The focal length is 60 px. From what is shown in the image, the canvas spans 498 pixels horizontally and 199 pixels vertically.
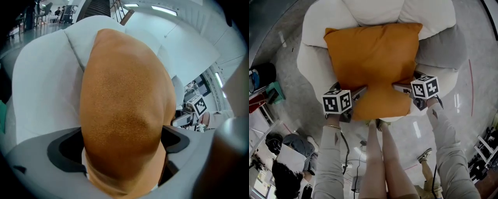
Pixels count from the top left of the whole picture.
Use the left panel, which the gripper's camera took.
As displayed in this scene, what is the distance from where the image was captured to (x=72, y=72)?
0.343ft

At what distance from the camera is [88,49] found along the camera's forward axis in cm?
10.8

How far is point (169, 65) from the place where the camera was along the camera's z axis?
29.6 cm

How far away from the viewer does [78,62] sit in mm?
118

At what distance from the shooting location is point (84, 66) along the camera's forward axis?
0.131 metres

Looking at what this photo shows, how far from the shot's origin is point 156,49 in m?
0.253

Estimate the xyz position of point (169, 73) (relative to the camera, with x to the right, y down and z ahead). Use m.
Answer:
(0.301, -0.170, 0.315)

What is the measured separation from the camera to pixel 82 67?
0.427 ft

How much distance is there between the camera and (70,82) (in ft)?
0.327

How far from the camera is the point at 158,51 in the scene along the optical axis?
262 millimetres
